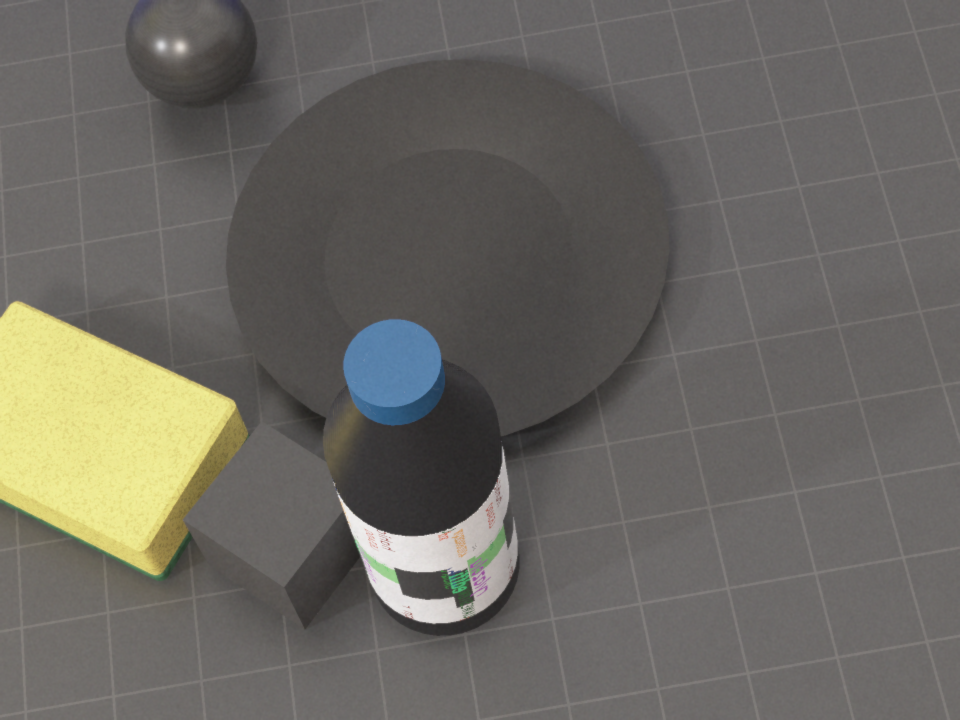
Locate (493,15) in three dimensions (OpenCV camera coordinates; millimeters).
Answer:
(6, -155, 836)

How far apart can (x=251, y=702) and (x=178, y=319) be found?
0.558 feet

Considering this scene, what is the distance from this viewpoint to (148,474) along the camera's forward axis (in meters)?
0.706

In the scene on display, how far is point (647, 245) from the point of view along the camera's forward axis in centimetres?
76.1

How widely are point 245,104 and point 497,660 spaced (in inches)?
11.08

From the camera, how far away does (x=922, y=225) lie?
77.1 cm

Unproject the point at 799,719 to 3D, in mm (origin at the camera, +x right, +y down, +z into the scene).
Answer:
(117, 132, 681)

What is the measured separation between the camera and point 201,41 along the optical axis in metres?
0.780

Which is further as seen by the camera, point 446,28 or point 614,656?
point 446,28

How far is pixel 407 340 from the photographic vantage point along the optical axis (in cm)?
56.8

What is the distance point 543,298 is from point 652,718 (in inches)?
7.10

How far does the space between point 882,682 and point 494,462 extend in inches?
7.27

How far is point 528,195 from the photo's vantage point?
0.787 metres

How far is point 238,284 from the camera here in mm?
767

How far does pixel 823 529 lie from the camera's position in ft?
2.342

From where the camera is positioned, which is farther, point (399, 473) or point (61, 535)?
point (61, 535)

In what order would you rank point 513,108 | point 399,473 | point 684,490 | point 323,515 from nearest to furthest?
1. point 399,473
2. point 323,515
3. point 684,490
4. point 513,108
